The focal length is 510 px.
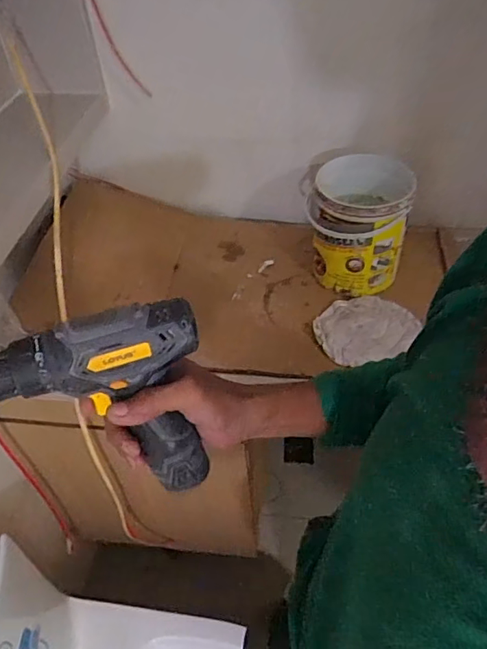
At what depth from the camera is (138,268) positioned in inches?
40.54

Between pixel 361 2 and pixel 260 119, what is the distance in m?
0.266

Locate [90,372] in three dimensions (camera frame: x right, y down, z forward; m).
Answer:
(-0.118, 0.037, 0.397)

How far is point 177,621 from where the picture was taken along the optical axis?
108.8cm

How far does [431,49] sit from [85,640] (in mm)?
1305

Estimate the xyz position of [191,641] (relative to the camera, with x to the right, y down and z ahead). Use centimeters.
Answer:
(-10.9, 66.9, 108.2)

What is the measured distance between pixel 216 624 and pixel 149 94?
1.092 meters

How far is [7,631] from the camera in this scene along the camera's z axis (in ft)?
3.199

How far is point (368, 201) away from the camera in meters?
0.992

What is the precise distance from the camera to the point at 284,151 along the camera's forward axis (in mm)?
1091

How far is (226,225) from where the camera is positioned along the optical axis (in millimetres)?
1125

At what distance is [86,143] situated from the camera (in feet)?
3.583

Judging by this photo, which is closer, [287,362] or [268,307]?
[287,362]

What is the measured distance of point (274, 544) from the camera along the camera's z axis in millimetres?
1561

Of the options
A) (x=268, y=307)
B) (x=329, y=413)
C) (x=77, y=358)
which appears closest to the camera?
(x=77, y=358)

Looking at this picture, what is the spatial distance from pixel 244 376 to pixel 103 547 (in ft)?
2.772

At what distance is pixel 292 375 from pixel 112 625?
687 mm

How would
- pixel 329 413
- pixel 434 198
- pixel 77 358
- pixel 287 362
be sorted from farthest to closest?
pixel 434 198 → pixel 287 362 → pixel 329 413 → pixel 77 358

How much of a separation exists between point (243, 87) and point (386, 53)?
262mm

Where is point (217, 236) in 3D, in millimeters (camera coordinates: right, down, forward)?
(-55, -188, 1093)

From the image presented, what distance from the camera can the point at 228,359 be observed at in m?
0.876

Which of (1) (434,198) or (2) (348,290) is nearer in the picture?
(2) (348,290)
